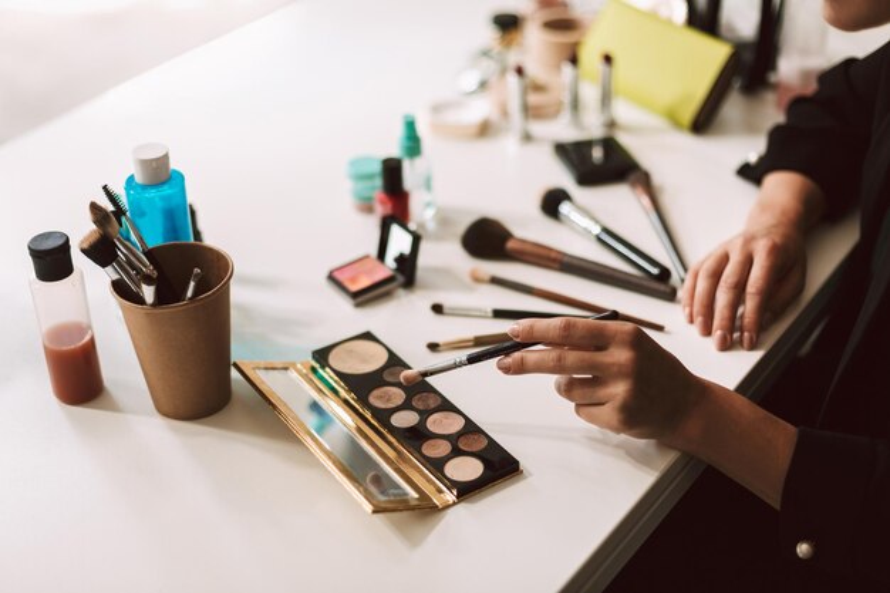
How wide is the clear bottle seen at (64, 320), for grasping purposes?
~3.2 cm
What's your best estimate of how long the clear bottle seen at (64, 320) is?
~11.1 cm
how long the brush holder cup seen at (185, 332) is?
~10.8 cm
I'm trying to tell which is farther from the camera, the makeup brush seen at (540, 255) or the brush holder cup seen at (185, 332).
the makeup brush
